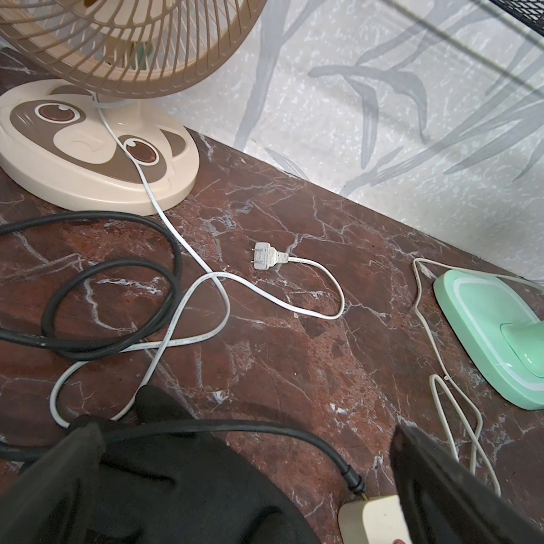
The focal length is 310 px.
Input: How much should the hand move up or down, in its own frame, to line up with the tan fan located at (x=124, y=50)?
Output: Approximately 12 cm up.
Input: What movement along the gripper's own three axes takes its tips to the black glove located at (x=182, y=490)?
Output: Estimate: 4 cm left, 11 cm down and 5 cm forward.
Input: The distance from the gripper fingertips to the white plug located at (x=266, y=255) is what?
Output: About 25 cm straight-line.
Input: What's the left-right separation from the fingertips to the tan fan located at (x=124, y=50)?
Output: 9 cm left to line up with the tan fan located at (x=124, y=50).
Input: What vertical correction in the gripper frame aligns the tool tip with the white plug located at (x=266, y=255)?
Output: The up/down move of the end effector in its own frame that lines it up with the white plug located at (x=266, y=255) is 5 cm down.
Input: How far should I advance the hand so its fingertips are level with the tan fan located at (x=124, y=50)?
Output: 22 cm ahead.
